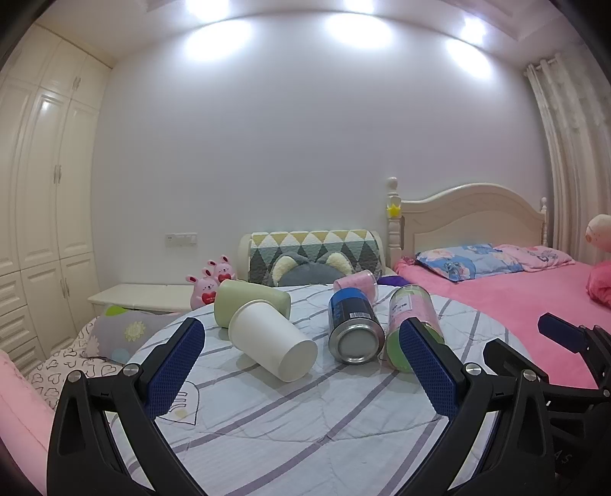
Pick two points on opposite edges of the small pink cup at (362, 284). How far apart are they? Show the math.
Real size ≈ 6.9 cm
Opposite edges: (341, 278), (377, 289)
Size in pixels = sqrt((377 - 341)^2 + (289 - 278)^2) = 38 px
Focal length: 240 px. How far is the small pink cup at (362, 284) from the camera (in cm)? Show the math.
Depth = focal length * real size / size in pixels = 240 * 6.9 / 38 = 43.6 cm
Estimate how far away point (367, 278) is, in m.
0.415
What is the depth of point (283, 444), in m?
0.136
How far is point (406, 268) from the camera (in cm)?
119.6
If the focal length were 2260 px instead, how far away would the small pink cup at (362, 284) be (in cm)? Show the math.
Depth = focal length * real size / size in pixels = 2260 * 6.9 / 38 = 410.4 cm
